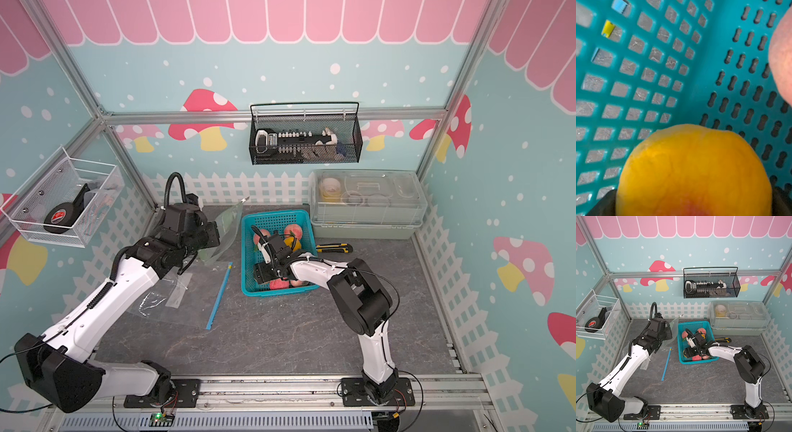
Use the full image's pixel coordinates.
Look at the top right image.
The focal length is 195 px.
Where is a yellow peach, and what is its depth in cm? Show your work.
Position in the image: (691, 167)
Edges: (616, 199), (771, 199)
Span in the image = 771 − 616 = 155 px
Physical span ≈ 6.6 cm
Distance from the camera = focal length × physical span ÷ span in the image = 195 × 6.6 ÷ 155 = 8.3 cm
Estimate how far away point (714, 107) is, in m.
0.136
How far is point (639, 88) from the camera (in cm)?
10.5
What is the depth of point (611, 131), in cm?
10.2
